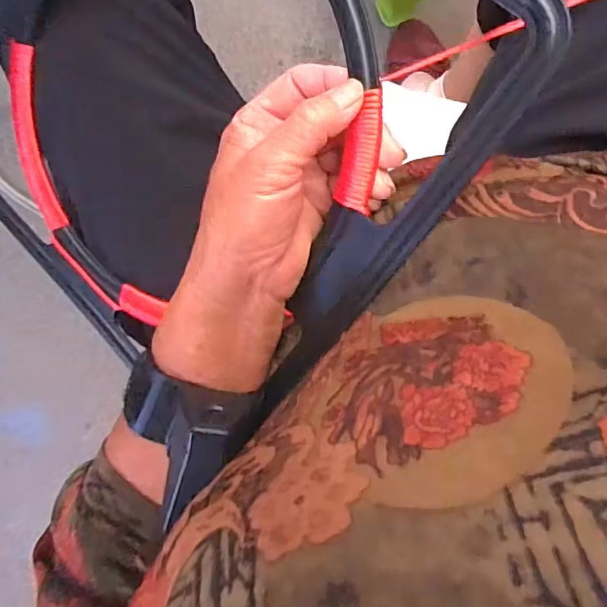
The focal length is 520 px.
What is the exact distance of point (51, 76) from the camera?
352 mm

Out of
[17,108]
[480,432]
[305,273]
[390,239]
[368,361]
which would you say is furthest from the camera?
[17,108]

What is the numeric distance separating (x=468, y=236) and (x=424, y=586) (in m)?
0.135

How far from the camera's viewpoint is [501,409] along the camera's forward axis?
178 millimetres

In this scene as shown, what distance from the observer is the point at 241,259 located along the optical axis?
0.250 meters

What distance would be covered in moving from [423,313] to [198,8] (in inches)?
30.23

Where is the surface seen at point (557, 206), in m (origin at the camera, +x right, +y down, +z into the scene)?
(0.121, -0.047, 0.236)

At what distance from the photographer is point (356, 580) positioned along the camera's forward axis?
0.165 m

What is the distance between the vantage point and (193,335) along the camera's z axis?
0.269 m

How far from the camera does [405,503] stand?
17.3 cm

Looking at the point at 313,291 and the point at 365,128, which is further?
the point at 313,291

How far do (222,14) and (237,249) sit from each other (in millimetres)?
695

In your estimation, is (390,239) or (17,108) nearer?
(390,239)

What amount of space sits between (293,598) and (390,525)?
35 millimetres

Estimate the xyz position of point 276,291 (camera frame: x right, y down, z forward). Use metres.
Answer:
(-0.013, -0.009, 0.272)

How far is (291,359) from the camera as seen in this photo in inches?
12.18

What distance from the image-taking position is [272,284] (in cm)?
26.6

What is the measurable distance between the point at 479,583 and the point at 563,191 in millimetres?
172

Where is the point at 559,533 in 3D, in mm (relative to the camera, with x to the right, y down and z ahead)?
(69, 59, 149)

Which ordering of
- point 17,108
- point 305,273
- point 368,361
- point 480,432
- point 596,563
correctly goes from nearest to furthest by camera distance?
point 596,563, point 480,432, point 368,361, point 305,273, point 17,108

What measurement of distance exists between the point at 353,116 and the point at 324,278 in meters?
0.088

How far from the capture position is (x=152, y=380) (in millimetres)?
281

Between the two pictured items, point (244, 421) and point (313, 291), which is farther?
point (313, 291)
